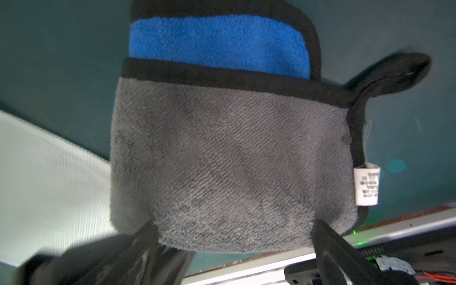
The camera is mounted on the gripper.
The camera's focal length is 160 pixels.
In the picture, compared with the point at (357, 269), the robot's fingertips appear higher.
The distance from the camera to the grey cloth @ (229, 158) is 10 cm.
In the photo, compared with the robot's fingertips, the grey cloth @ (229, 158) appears higher.
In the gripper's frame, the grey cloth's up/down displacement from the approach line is 4 cm up.
